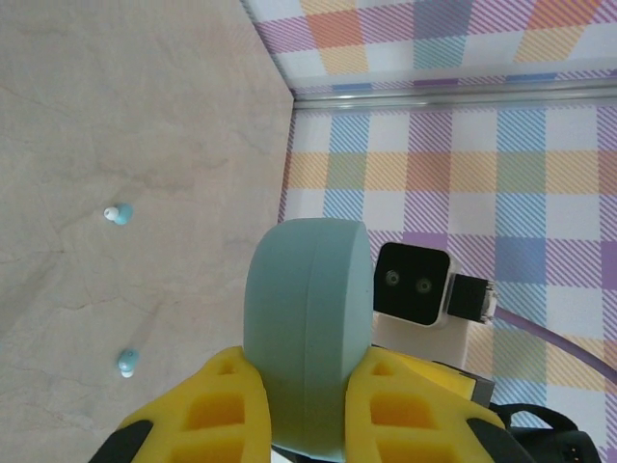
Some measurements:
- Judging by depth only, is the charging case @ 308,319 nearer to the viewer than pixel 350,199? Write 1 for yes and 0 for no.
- 1
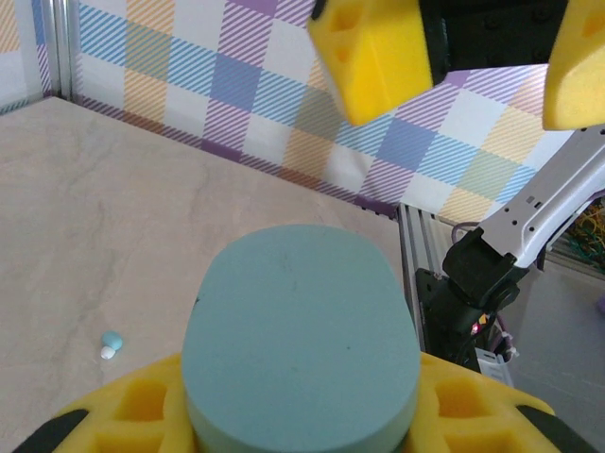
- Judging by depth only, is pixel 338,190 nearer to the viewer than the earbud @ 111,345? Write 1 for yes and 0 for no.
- 0
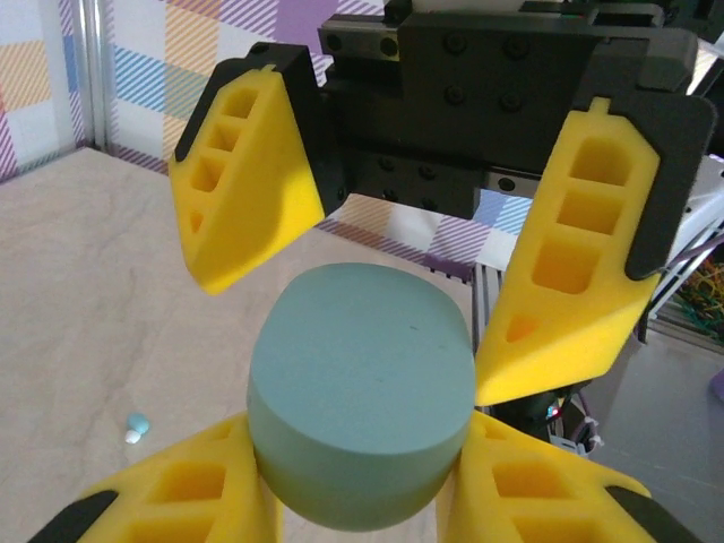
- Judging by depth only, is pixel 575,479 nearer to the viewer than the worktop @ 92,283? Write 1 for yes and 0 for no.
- 1
